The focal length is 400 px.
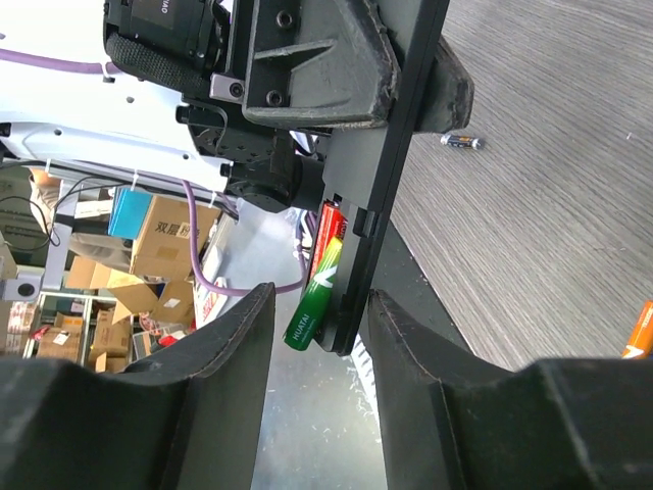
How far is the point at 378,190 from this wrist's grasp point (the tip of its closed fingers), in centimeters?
5.0

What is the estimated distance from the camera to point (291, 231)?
594 mm

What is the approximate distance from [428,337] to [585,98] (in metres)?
0.26

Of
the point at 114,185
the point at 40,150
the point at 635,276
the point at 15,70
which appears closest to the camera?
the point at 635,276

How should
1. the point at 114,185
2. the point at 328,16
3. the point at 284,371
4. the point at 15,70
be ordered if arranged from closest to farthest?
the point at 328,16 < the point at 15,70 < the point at 284,371 < the point at 114,185

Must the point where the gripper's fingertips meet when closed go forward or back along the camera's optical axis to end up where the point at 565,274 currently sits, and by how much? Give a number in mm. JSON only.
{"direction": "forward", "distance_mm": 108}

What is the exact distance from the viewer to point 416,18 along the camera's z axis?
102 mm

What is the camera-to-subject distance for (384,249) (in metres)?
0.41

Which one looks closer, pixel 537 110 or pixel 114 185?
pixel 537 110

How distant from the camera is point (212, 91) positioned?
0.16 meters

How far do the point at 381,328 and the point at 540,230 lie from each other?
21.6 cm

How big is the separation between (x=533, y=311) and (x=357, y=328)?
0.619 ft

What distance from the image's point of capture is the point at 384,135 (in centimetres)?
11.2

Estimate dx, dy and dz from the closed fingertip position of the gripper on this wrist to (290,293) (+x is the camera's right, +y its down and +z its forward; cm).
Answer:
(-5.0, 5.0, 41.3)

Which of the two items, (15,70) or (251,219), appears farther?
(251,219)

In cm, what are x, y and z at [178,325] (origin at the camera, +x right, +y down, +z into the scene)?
(-114.1, 61.1, 303.0)

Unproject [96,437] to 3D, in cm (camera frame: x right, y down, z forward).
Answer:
(-2.4, 2.0, 4.1)

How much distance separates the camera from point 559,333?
25.5 centimetres

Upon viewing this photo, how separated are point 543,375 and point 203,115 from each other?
28.3cm

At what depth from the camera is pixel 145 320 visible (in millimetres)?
2969

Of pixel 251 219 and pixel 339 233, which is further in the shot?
pixel 251 219

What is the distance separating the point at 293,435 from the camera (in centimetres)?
49.2

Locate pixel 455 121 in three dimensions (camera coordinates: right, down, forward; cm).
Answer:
(3.4, -3.3, 10.6)

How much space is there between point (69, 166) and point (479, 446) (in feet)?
2.40

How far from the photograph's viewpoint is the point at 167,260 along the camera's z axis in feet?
3.11

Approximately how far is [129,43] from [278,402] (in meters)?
0.46

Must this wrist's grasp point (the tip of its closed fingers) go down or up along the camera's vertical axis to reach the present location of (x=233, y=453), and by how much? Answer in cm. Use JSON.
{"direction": "down", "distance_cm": 2.7}
